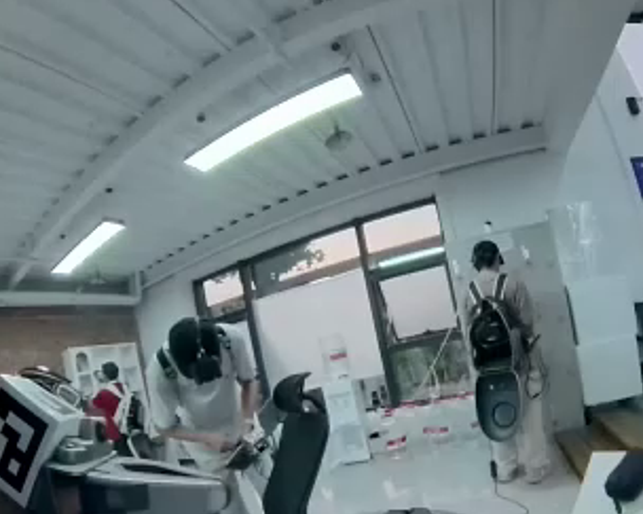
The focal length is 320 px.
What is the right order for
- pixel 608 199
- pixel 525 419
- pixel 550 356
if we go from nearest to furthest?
pixel 525 419 < pixel 550 356 < pixel 608 199

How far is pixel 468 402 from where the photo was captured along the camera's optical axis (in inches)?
94.90

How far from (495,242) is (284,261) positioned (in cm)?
252.9

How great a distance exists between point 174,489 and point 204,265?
4.543 meters

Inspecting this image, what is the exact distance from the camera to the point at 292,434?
1.234 m

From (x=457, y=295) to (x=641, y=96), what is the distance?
9.949ft

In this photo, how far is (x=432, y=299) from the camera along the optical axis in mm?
3290

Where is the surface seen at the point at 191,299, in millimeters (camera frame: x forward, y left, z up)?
(4387, 1747, -500)

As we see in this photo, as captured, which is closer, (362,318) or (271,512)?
(271,512)

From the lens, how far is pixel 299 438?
3.817 ft

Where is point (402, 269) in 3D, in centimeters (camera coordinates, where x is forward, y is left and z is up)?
(345.1, -86.8, -11.8)

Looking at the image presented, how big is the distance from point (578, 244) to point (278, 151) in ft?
8.647

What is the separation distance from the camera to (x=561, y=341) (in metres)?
1.977

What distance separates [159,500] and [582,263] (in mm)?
2894

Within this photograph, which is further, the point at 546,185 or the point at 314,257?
the point at 314,257

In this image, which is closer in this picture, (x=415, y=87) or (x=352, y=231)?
(x=415, y=87)

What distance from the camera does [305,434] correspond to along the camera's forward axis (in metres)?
1.126

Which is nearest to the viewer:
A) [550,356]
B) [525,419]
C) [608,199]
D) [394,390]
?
[525,419]

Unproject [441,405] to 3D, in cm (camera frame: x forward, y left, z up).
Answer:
(253.6, -104.7, -132.1)

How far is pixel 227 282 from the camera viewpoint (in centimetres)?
441.3

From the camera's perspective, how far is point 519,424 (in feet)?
4.930

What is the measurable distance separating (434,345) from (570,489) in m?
2.086

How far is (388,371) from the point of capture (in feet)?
10.833
